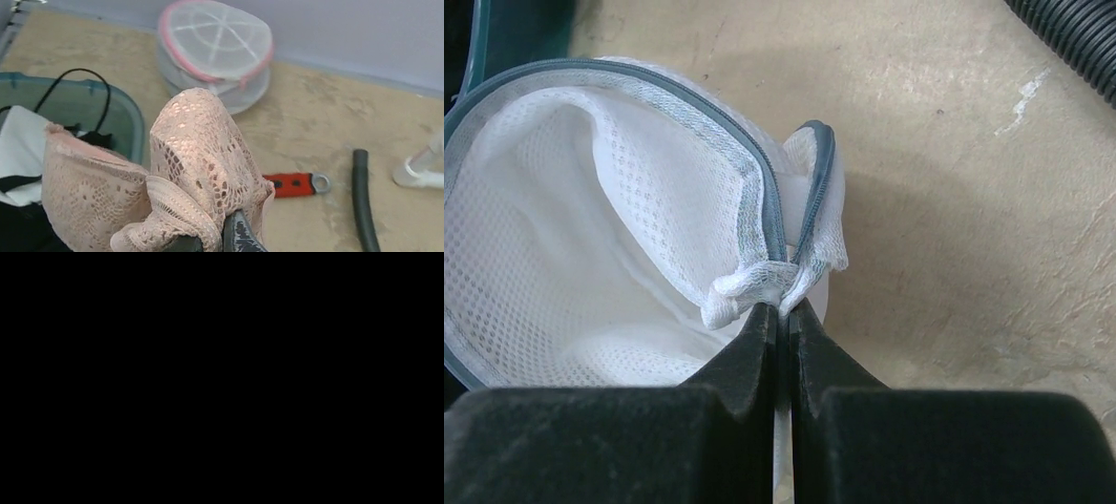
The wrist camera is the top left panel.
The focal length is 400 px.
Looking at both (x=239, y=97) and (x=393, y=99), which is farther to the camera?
(x=393, y=99)

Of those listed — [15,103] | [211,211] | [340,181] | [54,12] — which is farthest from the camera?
[54,12]

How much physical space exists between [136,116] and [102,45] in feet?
0.70

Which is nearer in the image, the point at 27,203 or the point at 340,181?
the point at 27,203

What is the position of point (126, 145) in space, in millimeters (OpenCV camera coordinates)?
(-123, 26, 517)

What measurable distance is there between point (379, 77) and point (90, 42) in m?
0.51

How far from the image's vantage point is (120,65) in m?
0.65

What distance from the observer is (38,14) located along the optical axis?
688 millimetres

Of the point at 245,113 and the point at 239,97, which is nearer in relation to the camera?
the point at 239,97

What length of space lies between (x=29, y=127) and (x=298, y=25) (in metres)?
0.43

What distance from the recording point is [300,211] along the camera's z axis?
56.0cm

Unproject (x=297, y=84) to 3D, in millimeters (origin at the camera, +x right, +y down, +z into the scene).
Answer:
(130, -69, 676)

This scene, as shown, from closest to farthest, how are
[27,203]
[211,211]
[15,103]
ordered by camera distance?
[211,211] → [27,203] → [15,103]

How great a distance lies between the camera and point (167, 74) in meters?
0.56

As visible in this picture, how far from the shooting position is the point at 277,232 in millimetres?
541

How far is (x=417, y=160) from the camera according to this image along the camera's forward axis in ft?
1.78

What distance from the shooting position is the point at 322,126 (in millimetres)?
639

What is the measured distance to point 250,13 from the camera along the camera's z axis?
2.141ft

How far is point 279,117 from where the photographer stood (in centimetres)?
63.9

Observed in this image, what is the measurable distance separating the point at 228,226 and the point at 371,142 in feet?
1.88

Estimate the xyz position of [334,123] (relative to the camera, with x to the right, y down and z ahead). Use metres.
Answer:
(0.186, -0.003, 0.645)

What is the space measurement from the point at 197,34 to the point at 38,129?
0.778ft

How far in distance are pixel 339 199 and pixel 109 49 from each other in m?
0.44
